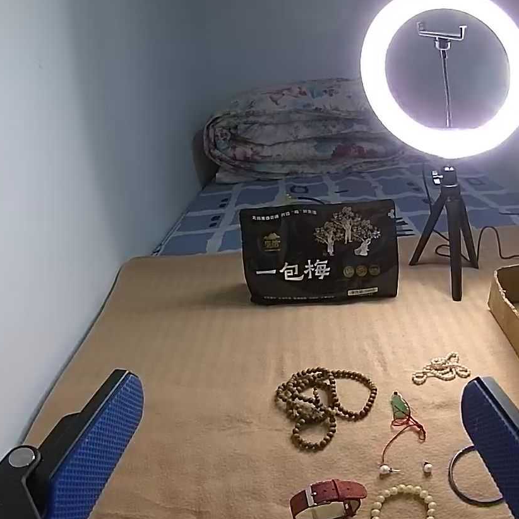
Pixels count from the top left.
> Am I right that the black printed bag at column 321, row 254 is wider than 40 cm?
No.
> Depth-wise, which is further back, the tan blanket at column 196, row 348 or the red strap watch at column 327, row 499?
The tan blanket.
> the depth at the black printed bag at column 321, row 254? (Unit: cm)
59.4 cm.
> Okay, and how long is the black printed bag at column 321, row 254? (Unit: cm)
23.9 cm.
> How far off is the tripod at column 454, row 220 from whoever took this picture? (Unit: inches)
22.8 in.
